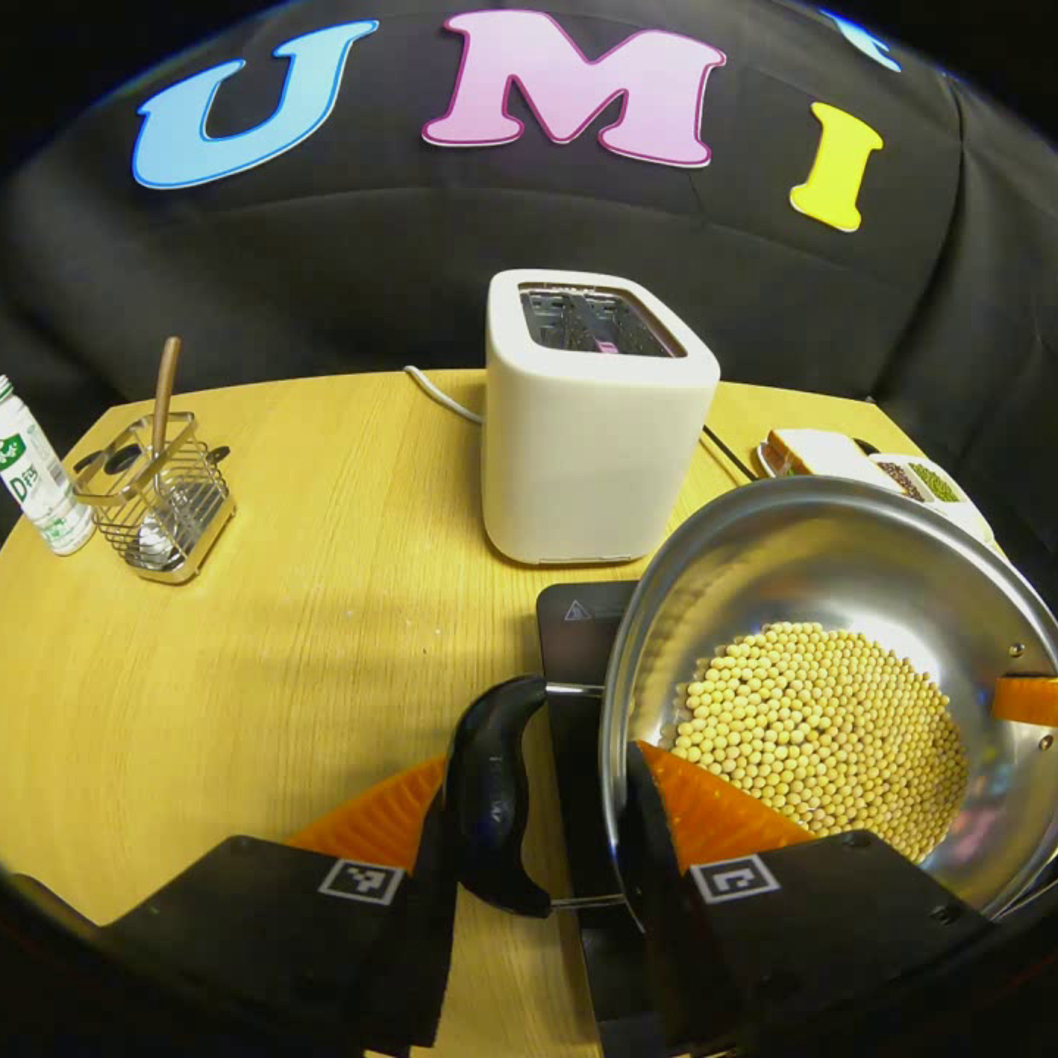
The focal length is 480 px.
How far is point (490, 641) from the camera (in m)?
0.28
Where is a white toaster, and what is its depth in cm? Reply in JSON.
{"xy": [603, 369], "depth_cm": 21.0}
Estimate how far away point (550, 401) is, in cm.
21.7
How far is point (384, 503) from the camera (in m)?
0.35
